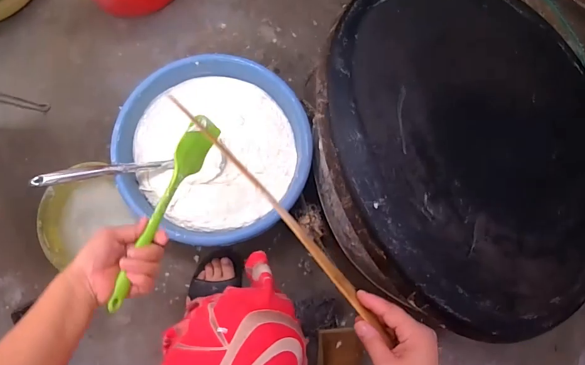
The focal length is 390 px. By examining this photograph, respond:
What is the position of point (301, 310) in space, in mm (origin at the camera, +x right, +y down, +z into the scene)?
(23, 230, 681)

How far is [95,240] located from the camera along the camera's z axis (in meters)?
0.38

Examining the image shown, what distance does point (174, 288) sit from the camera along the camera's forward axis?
700 millimetres

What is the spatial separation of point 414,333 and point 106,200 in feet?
2.03

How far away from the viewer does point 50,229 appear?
2.099ft

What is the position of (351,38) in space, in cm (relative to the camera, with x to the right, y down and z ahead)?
(9.4, -20.7, 53.2)

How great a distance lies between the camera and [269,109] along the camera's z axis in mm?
712

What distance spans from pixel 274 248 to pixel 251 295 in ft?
1.36

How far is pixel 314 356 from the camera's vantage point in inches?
27.54

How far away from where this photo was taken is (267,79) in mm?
674

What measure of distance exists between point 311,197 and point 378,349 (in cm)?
39.6

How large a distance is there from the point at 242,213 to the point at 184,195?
0.11 meters

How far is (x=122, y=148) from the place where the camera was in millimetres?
641

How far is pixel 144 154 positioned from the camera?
0.67 meters

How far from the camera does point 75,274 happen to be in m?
0.36

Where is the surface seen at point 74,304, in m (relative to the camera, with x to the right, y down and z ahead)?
(-0.221, 0.126, 0.338)
